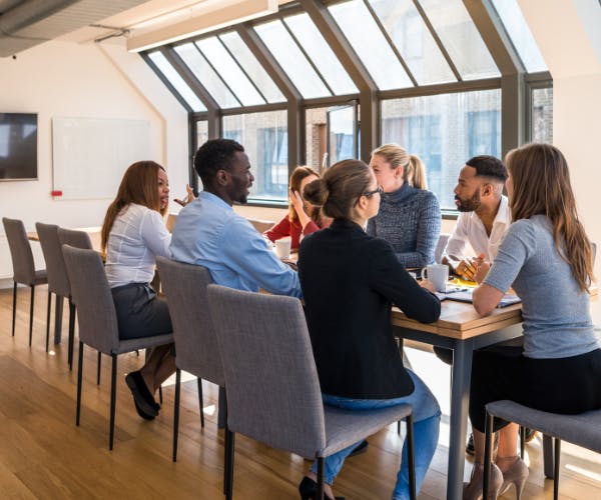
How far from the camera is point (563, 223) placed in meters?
2.22

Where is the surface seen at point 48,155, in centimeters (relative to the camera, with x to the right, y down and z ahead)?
(-294, -110, 807)

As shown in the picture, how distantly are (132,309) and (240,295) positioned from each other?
1507mm

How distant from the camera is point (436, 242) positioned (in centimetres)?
356

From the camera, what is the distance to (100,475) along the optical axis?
9.40ft

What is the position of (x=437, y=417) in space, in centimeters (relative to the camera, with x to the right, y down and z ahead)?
(48, 59, 244)

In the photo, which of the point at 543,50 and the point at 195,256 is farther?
the point at 543,50

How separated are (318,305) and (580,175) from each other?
3.53 meters

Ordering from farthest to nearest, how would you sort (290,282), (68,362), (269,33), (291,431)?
(269,33)
(68,362)
(290,282)
(291,431)

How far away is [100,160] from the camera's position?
27.8 ft

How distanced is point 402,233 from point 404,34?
3.33 m

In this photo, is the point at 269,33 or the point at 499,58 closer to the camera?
the point at 499,58

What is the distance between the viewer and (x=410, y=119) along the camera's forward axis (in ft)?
22.3

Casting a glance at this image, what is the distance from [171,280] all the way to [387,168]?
145 centimetres

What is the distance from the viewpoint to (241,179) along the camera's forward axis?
2.84m

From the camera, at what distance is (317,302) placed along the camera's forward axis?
7.34 ft

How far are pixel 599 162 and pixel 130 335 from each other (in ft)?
11.5

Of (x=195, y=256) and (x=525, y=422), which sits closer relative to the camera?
(x=525, y=422)

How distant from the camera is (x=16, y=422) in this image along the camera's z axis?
3.46 m

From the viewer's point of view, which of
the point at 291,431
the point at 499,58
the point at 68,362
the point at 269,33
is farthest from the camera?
the point at 269,33

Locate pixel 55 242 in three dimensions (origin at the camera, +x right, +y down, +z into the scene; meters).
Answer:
(-1.56, -0.05, 4.41)

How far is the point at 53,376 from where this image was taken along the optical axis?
13.9ft

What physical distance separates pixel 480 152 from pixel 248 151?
11.5 ft
